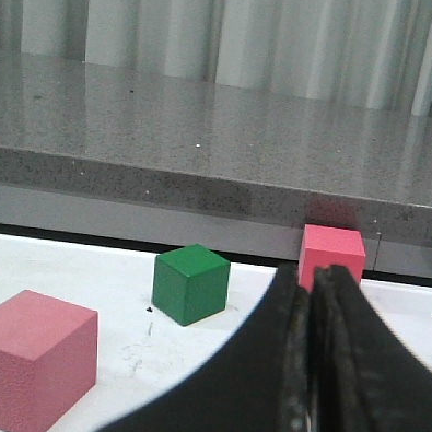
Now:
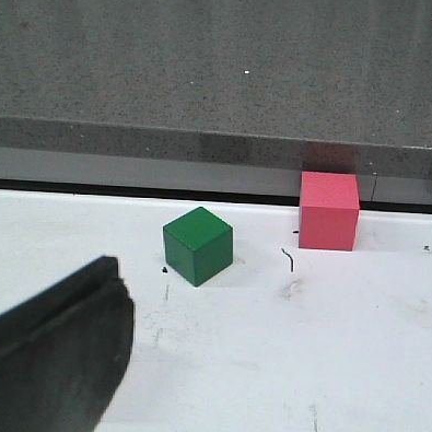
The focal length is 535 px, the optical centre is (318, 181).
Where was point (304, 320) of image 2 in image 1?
hidden
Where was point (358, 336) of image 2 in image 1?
hidden
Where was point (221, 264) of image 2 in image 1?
[212, 307]
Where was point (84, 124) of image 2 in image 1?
[87, 160]
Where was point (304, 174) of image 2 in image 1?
[307, 227]
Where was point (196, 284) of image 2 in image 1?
[183, 324]
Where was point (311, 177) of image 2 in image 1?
[313, 229]
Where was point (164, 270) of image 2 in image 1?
[149, 310]
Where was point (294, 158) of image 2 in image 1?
[297, 210]
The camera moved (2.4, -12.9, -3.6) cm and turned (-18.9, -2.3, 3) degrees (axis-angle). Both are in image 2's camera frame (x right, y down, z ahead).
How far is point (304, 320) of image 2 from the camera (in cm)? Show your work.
Match in image 1: hidden, so can't triangulate
Depth ≈ 49.6 cm
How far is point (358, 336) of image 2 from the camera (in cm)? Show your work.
Match in image 1: hidden, so can't triangulate
Depth ≈ 48.8 cm
